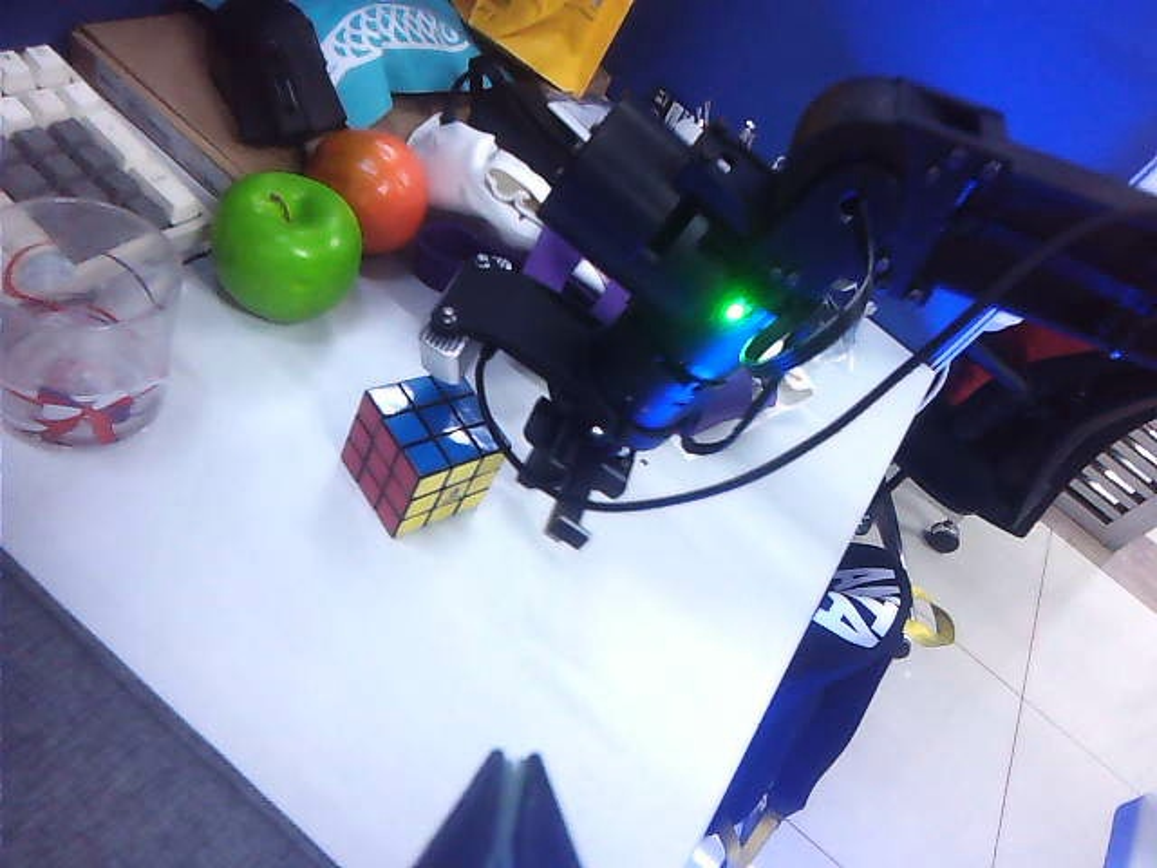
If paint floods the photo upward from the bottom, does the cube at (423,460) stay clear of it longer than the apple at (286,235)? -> no
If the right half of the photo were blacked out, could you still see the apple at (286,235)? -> yes
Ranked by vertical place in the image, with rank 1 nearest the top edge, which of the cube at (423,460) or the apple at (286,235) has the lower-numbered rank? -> the apple
